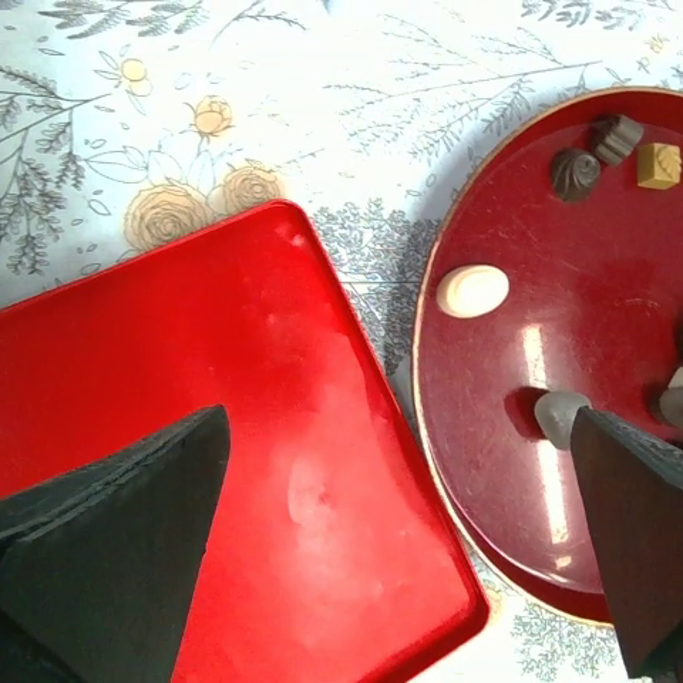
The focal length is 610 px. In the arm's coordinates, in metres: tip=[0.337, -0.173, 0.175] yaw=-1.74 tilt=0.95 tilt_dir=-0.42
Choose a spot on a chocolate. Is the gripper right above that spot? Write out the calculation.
Chocolate: at (572, 167)
Spot straight below the gripper: (295, 396)
Offset right in the image: about 0.144 m
Offset up in the image: about 0.124 m
Image right, in the arm's axes = (cos(yaw), sin(yaw)) = (cos(-1.74), sin(-1.74)) = (-0.168, -0.986)
Image up, in the arm's axes = (-sin(yaw), cos(yaw)) = (0.986, -0.168)
Move = offset right * image right + offset up * image up = 0.144 * (-0.168, -0.986) + 0.124 * (0.986, -0.168) = (0.098, -0.163) m
Target = tip + move = (0.337, -0.173) + (0.098, -0.163) = (0.435, -0.336) m
Distance to move = sqrt(0.098^2 + (-0.163)^2) = 0.190 m
Lined up (within 0.02 m)? 0.190 >= 0.02, so no
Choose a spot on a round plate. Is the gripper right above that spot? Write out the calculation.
Round plate: at (609, 259)
Spot straight below the gripper: (295, 396)
Offset right in the image: about 0.181 m
Offset up in the image: about 0.079 m
Image right, in the arm's axes = (cos(yaw), sin(yaw)) = (cos(-1.74), sin(-1.74)) = (-0.168, -0.986)
Image up, in the arm's axes = (-sin(yaw), cos(yaw)) = (0.986, -0.168)
Move = offset right * image right + offset up * image up = 0.181 * (-0.168, -0.986) + 0.079 * (0.986, -0.168) = (0.047, -0.192) m
Target = tip + move = (0.337, -0.173) + (0.047, -0.192) = (0.384, -0.365) m
Distance to move = sqrt(0.047^2 + (-0.192)^2) = 0.198 m
Lined up (within 0.02 m)? 0.198 >= 0.02, so no
